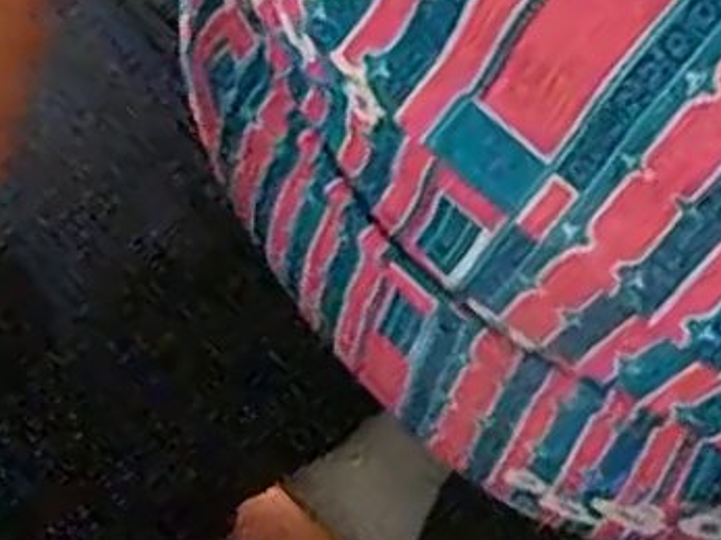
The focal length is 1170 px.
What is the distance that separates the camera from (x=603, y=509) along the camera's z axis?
0.321 metres

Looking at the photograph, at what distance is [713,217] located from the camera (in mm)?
203

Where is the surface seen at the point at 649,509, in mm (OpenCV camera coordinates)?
(78, 65, 312)

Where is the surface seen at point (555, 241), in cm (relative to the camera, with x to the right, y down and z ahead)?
(3.8, -0.5, 22.8)

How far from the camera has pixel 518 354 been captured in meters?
0.285

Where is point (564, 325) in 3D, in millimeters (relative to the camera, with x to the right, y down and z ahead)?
(47, 13, 265)

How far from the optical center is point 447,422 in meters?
0.331

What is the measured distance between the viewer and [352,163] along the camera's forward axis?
0.288 meters

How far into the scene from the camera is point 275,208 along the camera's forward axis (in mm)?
338

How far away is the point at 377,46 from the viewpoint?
0.231 m

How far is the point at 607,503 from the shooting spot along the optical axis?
0.318 metres

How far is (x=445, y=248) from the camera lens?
10.92 inches
